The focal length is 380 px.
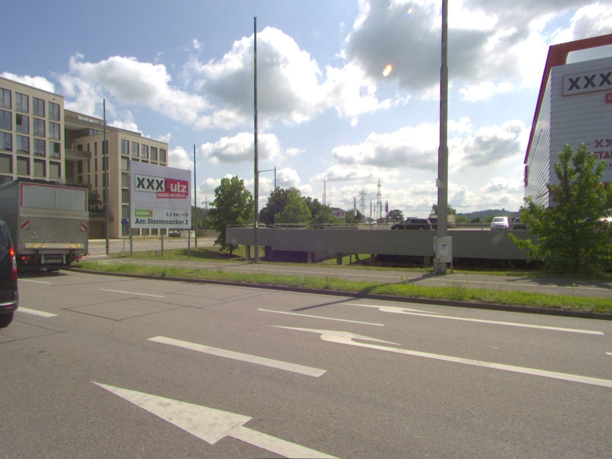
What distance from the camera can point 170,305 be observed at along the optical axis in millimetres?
8343

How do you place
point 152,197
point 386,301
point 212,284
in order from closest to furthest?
point 386,301
point 212,284
point 152,197

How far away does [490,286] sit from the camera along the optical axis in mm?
10668

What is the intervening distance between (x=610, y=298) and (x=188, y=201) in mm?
25047

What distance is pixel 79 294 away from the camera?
9.85 metres

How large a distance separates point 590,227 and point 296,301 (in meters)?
10.5

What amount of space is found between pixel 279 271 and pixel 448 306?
7320 millimetres

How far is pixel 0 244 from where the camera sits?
19.5 feet

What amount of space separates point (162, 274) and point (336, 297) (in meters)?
7.42

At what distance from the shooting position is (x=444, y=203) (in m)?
13.3

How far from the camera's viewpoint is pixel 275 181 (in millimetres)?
57237

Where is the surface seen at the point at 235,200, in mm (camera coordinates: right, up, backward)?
(-7576, 2989, -40110)

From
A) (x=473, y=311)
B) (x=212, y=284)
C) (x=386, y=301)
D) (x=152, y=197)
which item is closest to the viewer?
(x=473, y=311)

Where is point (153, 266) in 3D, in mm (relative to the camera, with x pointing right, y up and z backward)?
(-6714, -1552, -16248)

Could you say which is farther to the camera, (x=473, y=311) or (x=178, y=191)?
(x=178, y=191)

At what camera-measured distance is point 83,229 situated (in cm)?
1597

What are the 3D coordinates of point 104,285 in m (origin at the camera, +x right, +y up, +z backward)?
(-6.51, -1.74, -11.88)

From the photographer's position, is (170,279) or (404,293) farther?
(170,279)

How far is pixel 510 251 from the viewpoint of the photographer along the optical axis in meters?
17.4

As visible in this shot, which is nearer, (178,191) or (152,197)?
(152,197)

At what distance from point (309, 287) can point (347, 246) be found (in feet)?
34.9

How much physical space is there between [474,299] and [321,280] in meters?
4.14

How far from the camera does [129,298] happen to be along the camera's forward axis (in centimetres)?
933
